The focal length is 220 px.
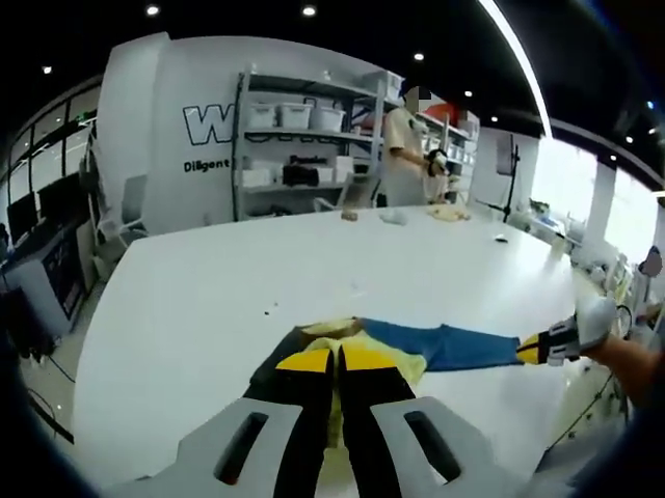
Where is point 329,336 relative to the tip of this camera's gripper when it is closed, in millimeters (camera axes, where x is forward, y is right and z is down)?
(236, -10, 103)

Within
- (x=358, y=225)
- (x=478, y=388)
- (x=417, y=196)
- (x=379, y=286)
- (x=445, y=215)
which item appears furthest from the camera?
(x=417, y=196)

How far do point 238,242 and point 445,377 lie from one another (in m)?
0.711

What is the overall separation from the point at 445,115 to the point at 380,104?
5.149 ft

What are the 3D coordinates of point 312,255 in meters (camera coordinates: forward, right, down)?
(0.676, -0.077, 0.023)

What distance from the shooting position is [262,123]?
167.0cm

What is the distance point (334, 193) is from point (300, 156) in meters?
0.671

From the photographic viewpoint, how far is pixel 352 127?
2733 mm

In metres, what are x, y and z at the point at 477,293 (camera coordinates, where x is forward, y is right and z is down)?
(0.544, 0.411, 0.132)

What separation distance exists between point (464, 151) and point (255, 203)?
3.873 meters

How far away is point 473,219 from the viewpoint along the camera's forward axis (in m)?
1.372

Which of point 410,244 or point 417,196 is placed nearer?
point 410,244

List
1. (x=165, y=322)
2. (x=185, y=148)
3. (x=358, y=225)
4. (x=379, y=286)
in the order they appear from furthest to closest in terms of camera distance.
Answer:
(x=185, y=148), (x=358, y=225), (x=379, y=286), (x=165, y=322)

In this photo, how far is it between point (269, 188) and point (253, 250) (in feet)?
4.619

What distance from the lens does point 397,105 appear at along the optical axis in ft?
7.420

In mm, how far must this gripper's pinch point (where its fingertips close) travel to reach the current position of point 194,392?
292

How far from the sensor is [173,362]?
26.2 cm

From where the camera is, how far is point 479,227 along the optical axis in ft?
3.907

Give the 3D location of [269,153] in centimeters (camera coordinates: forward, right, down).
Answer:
(233.1, -79.5, -111.9)

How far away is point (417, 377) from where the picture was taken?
29.1 centimetres

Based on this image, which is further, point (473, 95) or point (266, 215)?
point (473, 95)

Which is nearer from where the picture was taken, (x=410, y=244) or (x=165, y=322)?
(x=165, y=322)

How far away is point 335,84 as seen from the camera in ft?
5.871

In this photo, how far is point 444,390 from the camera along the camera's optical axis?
0.906ft

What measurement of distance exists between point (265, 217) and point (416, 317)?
2.167m

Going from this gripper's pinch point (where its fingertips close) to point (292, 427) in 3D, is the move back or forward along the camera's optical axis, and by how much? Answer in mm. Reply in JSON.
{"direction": "back", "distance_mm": 79}

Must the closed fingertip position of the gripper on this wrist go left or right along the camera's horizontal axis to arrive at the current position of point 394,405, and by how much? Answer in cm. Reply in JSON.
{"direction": "right", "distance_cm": 2.0}
